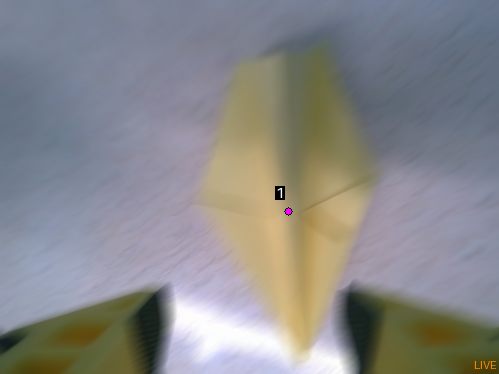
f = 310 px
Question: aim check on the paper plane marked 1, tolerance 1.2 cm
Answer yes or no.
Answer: no

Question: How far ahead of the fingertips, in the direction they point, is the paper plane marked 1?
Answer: 8.9 cm

